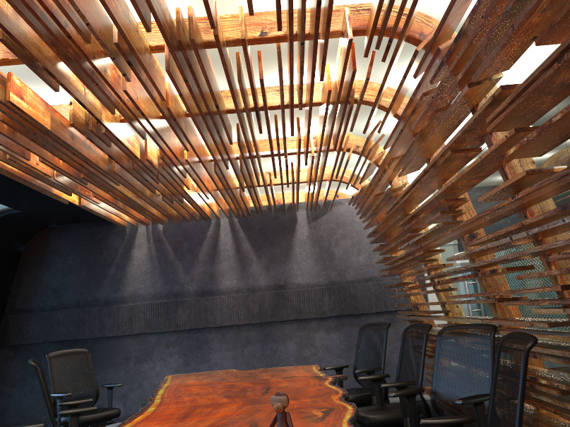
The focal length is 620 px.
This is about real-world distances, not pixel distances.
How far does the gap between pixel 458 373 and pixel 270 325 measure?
5.43 m

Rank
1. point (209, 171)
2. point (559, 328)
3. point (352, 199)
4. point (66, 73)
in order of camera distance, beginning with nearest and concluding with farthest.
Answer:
point (66, 73), point (559, 328), point (209, 171), point (352, 199)

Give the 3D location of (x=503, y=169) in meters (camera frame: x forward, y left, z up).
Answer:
(3.65, -1.29, 0.26)

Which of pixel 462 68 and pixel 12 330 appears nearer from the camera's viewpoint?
pixel 462 68

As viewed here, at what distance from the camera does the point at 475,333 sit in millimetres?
4464

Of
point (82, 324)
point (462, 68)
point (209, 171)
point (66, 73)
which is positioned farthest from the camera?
point (82, 324)

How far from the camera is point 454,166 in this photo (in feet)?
14.2

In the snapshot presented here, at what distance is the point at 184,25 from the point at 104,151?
222cm

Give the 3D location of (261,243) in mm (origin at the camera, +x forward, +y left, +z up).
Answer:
(9943, 368, -469)

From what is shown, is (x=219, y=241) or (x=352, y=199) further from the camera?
(x=219, y=241)

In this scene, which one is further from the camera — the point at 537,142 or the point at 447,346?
the point at 447,346

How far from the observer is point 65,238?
10003mm

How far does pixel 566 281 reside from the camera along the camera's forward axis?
353 centimetres

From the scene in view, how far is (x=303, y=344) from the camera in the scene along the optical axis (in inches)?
382

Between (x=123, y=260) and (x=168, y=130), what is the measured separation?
16.2ft

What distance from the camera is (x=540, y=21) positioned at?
8.34 feet

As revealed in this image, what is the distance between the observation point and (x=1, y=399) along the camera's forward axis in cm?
966

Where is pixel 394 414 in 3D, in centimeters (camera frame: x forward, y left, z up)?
(513, -86, -157)

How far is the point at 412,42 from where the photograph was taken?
3834 millimetres

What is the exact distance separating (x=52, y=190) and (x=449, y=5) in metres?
5.33

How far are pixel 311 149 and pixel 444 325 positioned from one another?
2.11m

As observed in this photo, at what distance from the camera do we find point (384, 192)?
6.91m

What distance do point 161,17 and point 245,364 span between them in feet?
24.0
